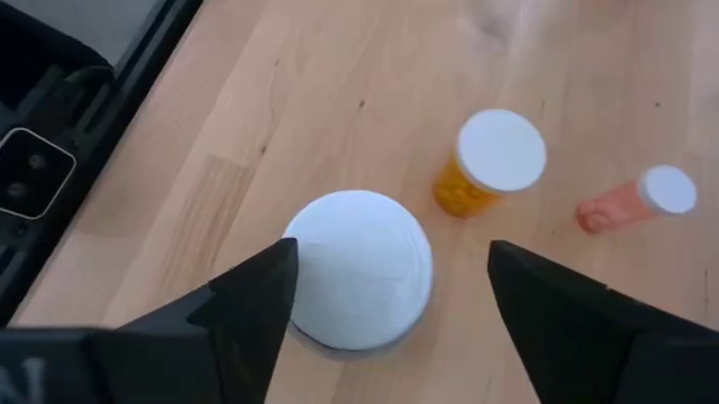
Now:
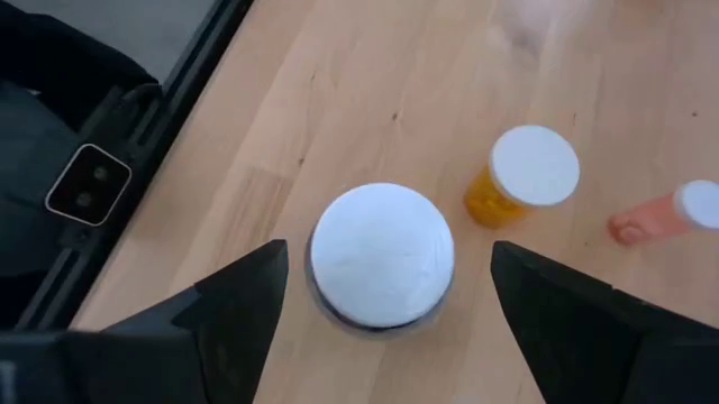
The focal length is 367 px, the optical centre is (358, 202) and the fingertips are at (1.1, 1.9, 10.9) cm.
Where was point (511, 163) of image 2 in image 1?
[478, 147]
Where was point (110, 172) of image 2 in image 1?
[49, 160]
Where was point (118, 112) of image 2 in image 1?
[59, 94]
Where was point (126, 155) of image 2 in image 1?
[69, 142]
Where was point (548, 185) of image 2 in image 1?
[515, 171]
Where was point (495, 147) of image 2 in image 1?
[463, 130]
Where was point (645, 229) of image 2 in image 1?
[611, 216]
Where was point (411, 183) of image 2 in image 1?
[379, 173]
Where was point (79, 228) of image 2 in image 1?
[13, 222]
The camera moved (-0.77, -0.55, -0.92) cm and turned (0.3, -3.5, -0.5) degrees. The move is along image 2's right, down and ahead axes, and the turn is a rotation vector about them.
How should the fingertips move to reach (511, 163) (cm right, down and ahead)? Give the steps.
Match in image 1: (478, 147)
Lens distortion: small
Corrected for the turn = (478, 147) rotated by (-0.3, 3.5, 0.5) degrees = (504, 149)
Disparity in y = 149 - 163 = -14 px
Pixels from centre = 149 - 202 = -53 px
Depth = (focal length * move down - pixels from centre * move ahead) / disparity = (367 * (-0.55) - (-53) * (-0.92)) / (-14) = (-201.85 - 48.76) / (-14) = -250.61 / (-14) = 17.9 cm
Right of the camera = (x - centre x) * depth / focal length = (511 - 358) * 17.9 / 367 = 7.5 cm
Down from the camera = (y - centre y) * depth / focal length = (163 - 202) * 17.9 / 367 = -1.9 cm
From the fingertips = (right, down, depth) - fingertips = (7.5, -1.9, 17.9) - (1.1, 1.9, 10.9) = (6.4, -3.8, 7.0) cm
Would the fingertips close on that exact spot? no
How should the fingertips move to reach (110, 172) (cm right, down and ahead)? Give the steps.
Match in image 1: (49, 160)
Lens distortion: small, but the parallax is too slight for a reliable depth
Estimated depth ~ 22.3 cm
Right of the camera ~ -15.3 cm
Down from the camera ~ -1.9 cm
From the fingertips = (right, down, depth) - fingertips = (-15.3, -1.9, 22.3) - (1.1, 1.9, 10.9) = (-16.4, -3.8, 11.4) cm
Would the fingertips close on that exact spot? no
